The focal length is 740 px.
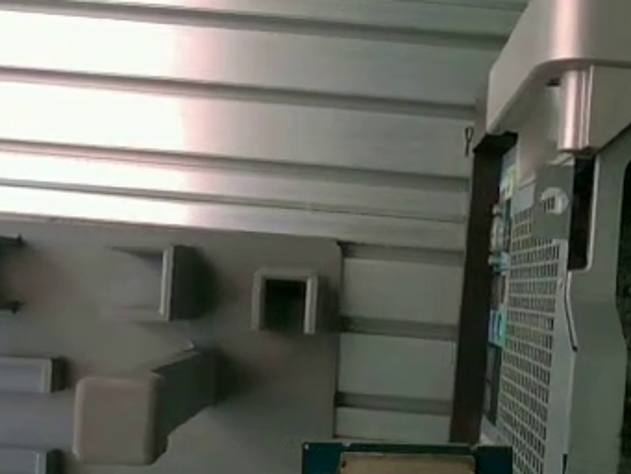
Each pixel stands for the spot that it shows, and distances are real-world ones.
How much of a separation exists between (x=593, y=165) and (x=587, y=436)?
0.285 feet

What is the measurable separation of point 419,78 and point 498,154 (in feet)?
0.21

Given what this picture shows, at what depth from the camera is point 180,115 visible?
0.41m

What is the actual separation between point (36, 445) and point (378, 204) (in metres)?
0.22

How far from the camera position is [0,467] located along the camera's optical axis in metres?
0.38

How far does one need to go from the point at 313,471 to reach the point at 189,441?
0.814 ft

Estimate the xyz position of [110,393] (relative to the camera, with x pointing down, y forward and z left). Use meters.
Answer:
(0.053, 0.250, 0.069)

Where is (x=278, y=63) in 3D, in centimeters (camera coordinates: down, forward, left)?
(-9.4, 40.5, 2.0)

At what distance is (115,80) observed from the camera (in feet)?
1.35

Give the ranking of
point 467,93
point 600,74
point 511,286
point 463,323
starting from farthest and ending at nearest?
point 467,93, point 463,323, point 511,286, point 600,74

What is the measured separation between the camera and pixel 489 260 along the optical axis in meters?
0.36

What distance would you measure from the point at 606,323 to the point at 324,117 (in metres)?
0.22

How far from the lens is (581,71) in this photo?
229mm

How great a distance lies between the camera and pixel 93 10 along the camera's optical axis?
41.4 centimetres

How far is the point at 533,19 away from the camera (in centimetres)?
24.6

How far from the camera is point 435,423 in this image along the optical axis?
386 millimetres

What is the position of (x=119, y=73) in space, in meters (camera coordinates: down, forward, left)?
(-0.089, 0.411, 0.107)

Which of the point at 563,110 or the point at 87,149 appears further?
the point at 87,149

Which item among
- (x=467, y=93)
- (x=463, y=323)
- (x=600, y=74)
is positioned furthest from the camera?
(x=467, y=93)

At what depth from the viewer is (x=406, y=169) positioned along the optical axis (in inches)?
15.61

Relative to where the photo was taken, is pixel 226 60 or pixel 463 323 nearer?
pixel 463 323

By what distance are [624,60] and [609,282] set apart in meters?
0.07

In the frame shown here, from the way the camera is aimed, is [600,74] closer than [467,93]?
Yes
